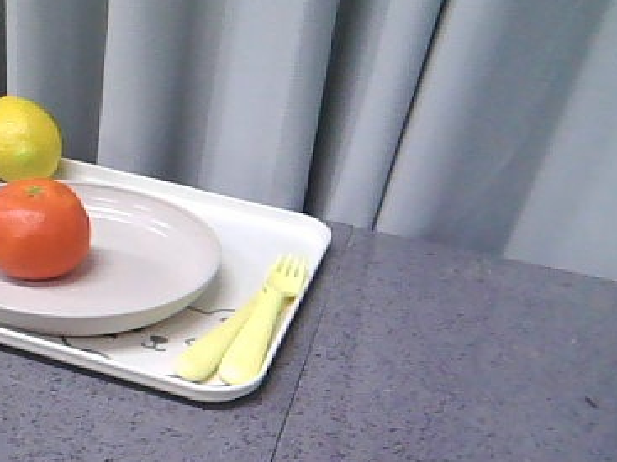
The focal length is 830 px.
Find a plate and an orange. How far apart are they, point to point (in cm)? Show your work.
Plate: pixel (152, 262), depth ≈ 58.5 cm
Orange: pixel (32, 220), depth ≈ 50.6 cm
Gap across the image ≈ 7.1 cm
Depth gap = 58.5 − 50.6 = 7.9 cm
Distance = √(gap across the image² + depth gap²) = √(7.1² + 7.9²) = 10.6 cm
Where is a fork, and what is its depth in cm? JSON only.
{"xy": [241, 363], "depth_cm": 46.9}
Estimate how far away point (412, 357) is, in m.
0.520
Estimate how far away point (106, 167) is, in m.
0.735
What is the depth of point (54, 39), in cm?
72.2
